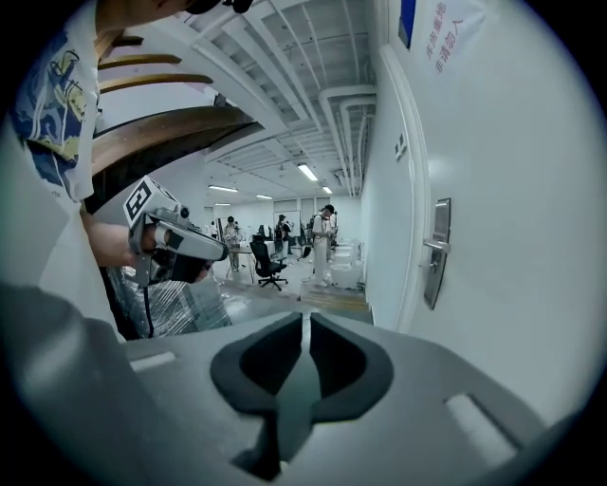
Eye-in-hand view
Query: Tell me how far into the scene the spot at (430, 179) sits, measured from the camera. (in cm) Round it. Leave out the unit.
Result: 37
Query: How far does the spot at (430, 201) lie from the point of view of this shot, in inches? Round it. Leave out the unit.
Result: 15
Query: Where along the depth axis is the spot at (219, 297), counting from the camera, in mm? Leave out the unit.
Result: 1052
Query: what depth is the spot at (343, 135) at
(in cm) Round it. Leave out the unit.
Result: 165
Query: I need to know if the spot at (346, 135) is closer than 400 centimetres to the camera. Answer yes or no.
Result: yes
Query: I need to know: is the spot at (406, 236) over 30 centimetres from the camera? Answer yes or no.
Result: yes
